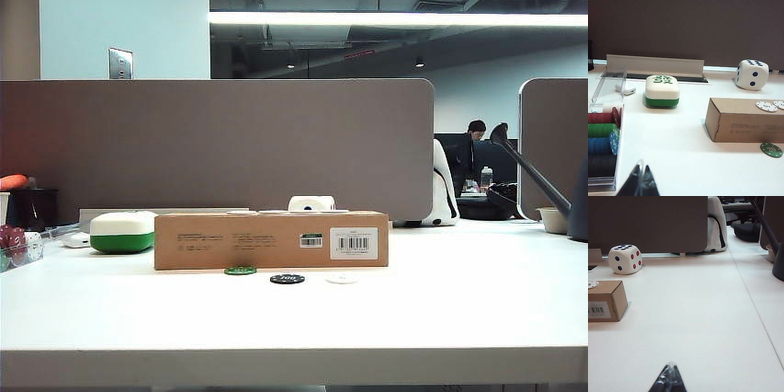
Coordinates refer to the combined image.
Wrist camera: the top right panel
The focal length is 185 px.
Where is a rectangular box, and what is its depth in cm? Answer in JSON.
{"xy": [748, 119], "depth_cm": 34.7}
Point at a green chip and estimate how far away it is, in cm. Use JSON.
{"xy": [770, 150], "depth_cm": 35.5}
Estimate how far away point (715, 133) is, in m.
0.360
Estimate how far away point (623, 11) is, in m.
0.645
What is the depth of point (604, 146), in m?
0.279
